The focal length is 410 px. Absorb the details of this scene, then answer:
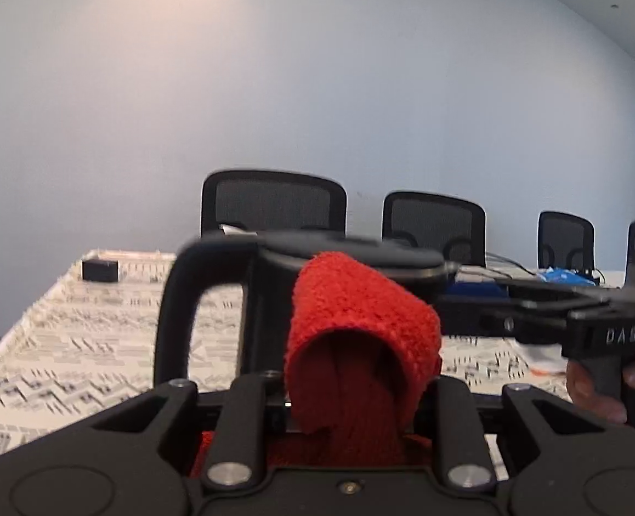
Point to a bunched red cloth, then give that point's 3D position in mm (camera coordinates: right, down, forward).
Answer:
[361, 330], at (10, 17, 94)

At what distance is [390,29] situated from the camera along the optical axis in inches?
79.00

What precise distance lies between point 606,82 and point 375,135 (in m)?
2.50

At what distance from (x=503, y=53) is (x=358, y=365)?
2.85 metres

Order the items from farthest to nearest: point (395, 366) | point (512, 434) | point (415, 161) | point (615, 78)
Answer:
point (615, 78) > point (415, 161) > point (395, 366) > point (512, 434)

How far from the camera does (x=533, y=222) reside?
2.54 meters

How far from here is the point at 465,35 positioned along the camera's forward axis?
7.106 ft

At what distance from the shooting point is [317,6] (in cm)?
185.6

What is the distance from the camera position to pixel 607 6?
2.24 metres

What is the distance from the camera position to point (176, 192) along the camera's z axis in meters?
1.80

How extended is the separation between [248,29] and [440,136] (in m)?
1.21

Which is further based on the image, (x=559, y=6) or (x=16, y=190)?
(x=559, y=6)

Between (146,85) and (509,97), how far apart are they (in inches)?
85.66

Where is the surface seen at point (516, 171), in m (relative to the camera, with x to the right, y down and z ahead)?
(1.298, -0.573, 2.426)

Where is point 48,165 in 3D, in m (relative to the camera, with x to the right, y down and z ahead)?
(-1.243, -0.419, 1.555)

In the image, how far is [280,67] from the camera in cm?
185.8

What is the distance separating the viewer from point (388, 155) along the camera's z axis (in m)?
2.12

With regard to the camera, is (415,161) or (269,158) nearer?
(269,158)
